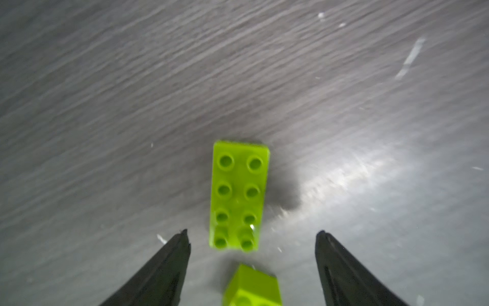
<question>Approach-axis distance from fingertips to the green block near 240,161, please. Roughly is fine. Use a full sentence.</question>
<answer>Ignoring sideways offset, the green block near 240,161 is ahead of the fingertips along the gripper's pointing direction by 2 centimetres.</answer>
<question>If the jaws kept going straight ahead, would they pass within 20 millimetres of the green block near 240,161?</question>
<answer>no</answer>
